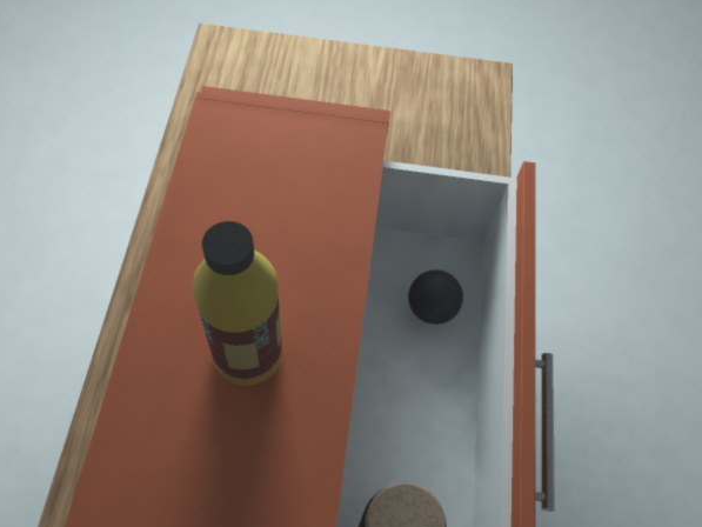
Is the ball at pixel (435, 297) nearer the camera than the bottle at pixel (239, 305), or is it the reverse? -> Looks like the bottle.
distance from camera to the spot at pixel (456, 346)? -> Close to 749 millimeters.
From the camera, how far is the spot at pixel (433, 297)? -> I'd say 716 millimeters.
